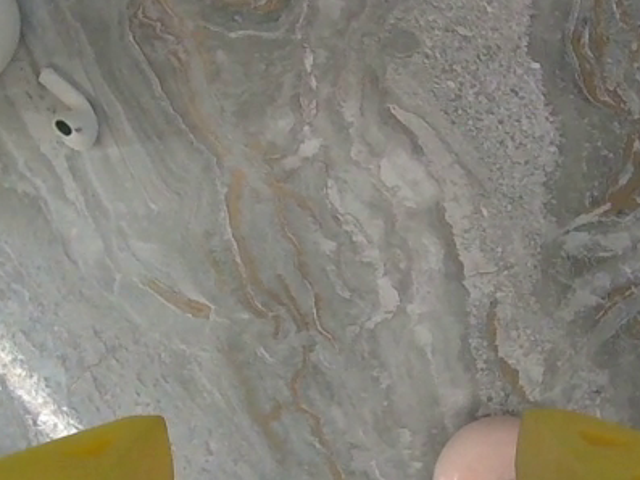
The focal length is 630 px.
Prompt: distance the surface at (55,111) and the earbud located at (78,118)
Response: 0.017 m

Prompt: please estimate depth for the earbud located at (78,118)
Response: 0.213 m

Prompt: I'd like to know the distance between the surface at (45,18) and the surface at (181,155).
Response: 0.069 m

Prompt: distance from camera to the surface at (379,219)?
Response: 0.228 m

Prompt: How far off is the surface at (181,155) from whoever took this picture?
Response: 0.225 m

Prompt: What's the length of the vector from the surface at (619,416) to the surface at (257,408)?
Response: 0.134 m

